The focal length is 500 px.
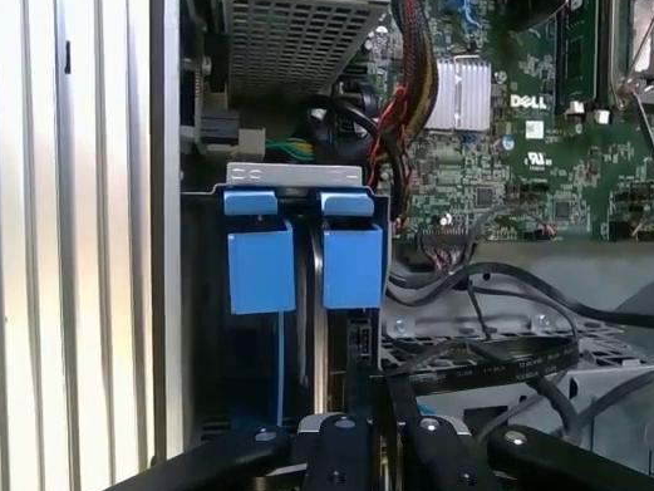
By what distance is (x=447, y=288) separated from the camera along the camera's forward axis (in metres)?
0.305

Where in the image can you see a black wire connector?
(360, 340)

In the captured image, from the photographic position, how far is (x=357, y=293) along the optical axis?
6.51 inches

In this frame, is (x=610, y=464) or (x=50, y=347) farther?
(x=50, y=347)

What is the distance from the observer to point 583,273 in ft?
1.159

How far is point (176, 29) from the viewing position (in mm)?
141

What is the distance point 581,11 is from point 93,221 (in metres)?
0.328

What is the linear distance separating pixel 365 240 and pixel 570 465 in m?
0.091

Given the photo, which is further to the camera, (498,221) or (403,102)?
(498,221)

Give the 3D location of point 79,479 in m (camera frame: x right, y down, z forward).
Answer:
(-0.147, 0.139, 0.295)

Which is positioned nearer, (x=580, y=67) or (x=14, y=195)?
(x=14, y=195)

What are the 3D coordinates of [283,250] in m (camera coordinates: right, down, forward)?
(-0.014, 0.002, 0.161)

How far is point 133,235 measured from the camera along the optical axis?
0.984ft

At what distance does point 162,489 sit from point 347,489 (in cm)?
3.2

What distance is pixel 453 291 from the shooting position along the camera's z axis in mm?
329

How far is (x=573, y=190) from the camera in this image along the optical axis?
33.5cm

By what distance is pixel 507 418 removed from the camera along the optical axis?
0.240 metres

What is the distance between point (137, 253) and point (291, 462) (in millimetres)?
228
